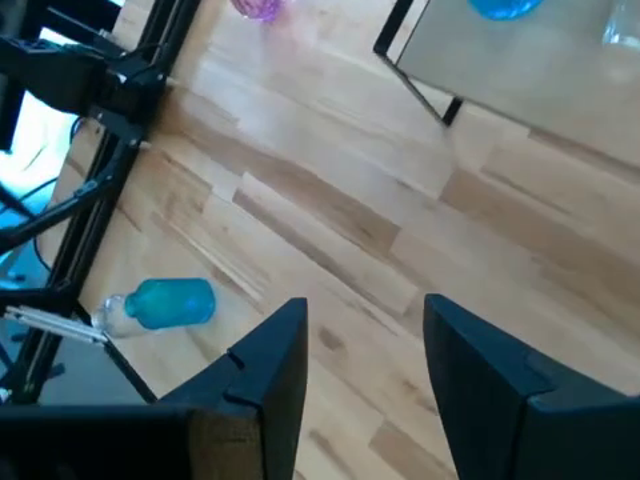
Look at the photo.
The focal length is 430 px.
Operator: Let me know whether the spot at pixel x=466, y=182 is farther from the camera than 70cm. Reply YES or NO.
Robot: NO.
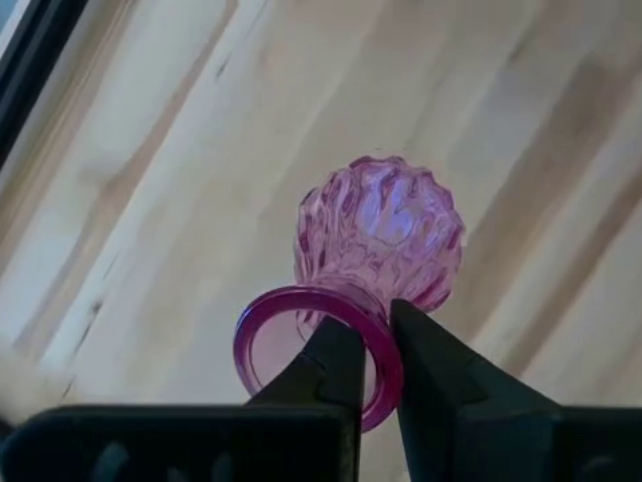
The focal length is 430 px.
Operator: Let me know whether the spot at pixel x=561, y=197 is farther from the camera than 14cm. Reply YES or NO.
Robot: YES.
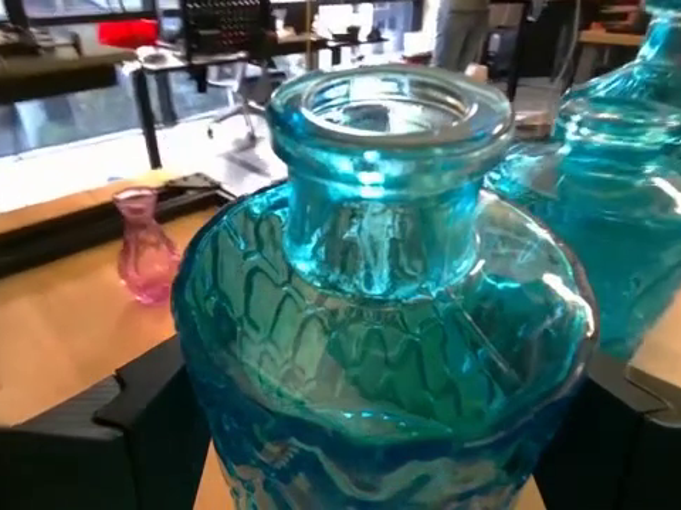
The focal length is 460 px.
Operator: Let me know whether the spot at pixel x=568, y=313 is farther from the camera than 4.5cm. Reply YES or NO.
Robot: YES.
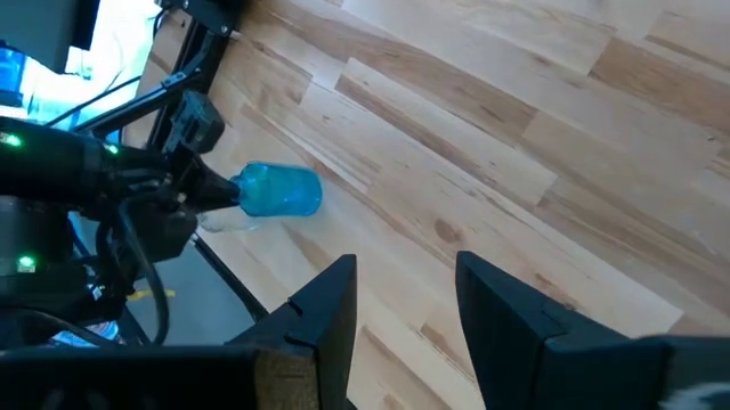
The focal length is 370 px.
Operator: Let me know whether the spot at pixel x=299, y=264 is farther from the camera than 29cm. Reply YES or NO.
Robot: YES.
